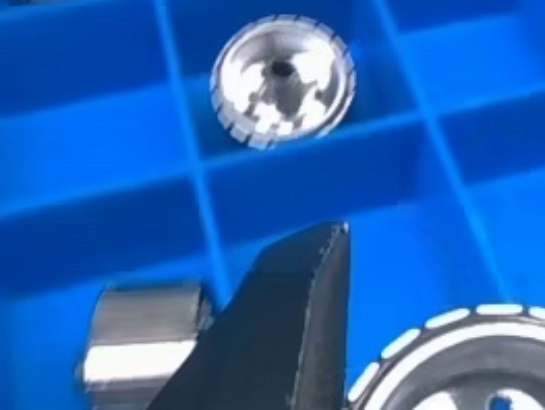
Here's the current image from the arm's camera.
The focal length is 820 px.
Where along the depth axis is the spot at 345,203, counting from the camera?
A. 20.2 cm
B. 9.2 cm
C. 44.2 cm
A
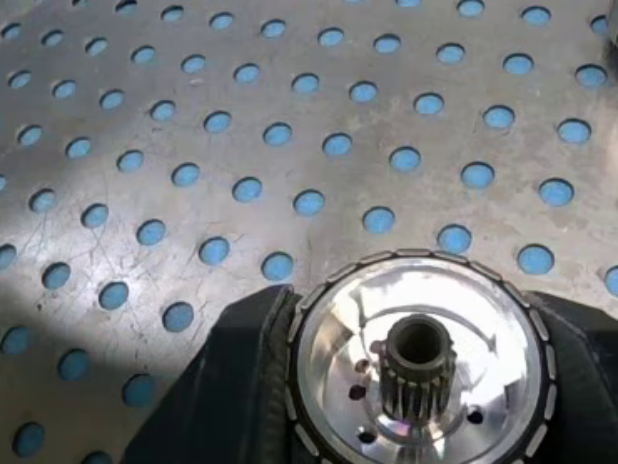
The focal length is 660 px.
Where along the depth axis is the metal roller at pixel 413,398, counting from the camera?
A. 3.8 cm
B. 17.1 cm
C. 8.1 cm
C
